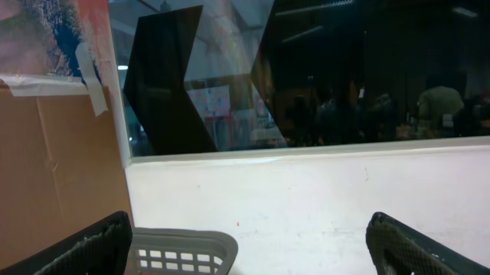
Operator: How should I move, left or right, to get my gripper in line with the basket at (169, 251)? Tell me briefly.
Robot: Relative to the end effector, the basket at (169, 251) falls on the left.
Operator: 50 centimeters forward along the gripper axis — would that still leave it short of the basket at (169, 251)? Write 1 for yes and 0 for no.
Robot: 0
